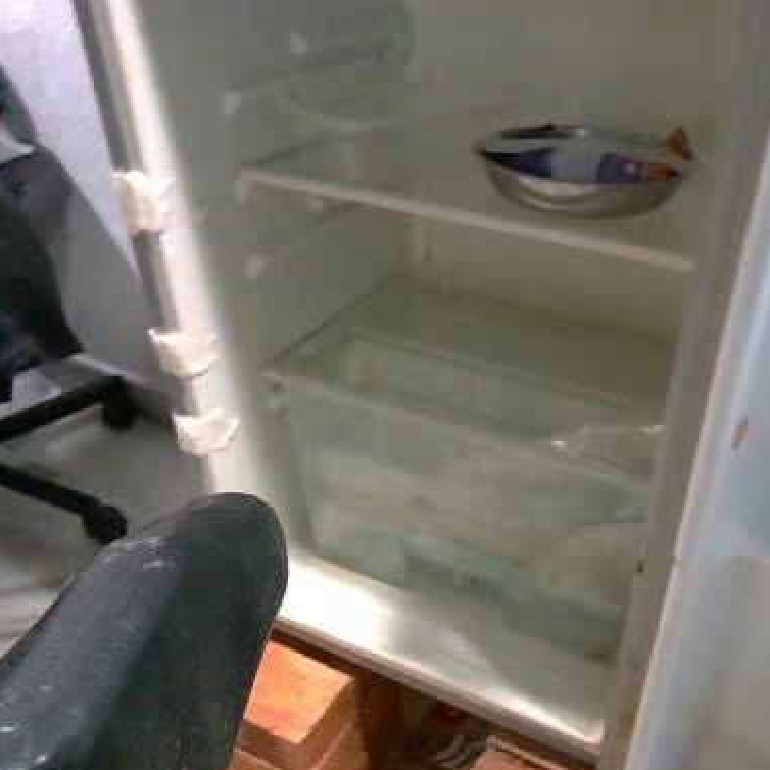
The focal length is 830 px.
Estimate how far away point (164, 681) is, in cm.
6.8
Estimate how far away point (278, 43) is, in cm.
64.5
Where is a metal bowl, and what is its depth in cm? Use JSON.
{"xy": [579, 168], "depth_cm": 57.0}
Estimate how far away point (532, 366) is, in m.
0.80
